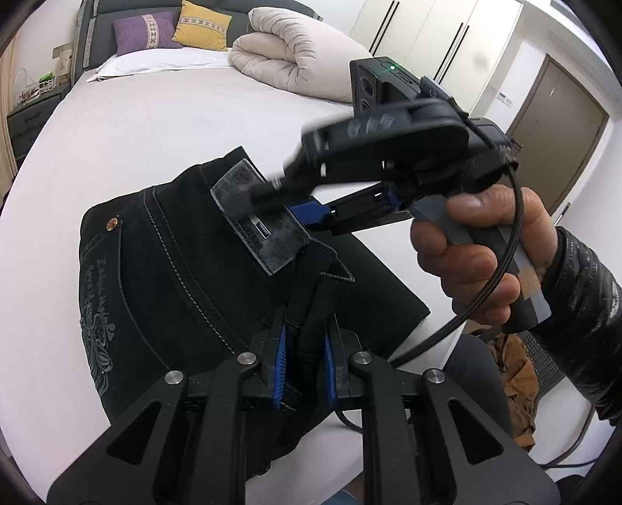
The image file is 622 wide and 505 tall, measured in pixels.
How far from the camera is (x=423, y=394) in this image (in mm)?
60

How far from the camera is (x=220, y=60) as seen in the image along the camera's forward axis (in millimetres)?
1111

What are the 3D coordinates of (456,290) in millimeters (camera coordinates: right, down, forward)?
(95, 24, 132)

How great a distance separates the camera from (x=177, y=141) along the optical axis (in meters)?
0.45

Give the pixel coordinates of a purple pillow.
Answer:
(144,30)

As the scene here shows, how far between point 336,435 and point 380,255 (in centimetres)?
27.8

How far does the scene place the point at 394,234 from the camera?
0.43 meters

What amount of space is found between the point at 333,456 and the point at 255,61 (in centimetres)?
139.6

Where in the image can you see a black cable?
[486, 290]

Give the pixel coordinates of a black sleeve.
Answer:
(582, 306)

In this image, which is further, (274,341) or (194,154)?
(194,154)

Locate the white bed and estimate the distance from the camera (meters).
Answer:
(129, 124), 0.465 meters

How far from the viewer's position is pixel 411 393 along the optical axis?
6.3cm

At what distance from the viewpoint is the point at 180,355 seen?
146 mm

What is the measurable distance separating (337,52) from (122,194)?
3.514 ft

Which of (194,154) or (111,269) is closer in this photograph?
(111,269)

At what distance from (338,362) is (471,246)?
0.10 metres

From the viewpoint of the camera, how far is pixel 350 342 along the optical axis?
89 mm

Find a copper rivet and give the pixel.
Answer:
[113,223]

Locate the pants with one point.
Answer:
(167, 263)

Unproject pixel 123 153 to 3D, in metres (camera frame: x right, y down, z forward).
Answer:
(-0.397, -0.213, 0.369)

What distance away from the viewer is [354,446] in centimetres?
16.4
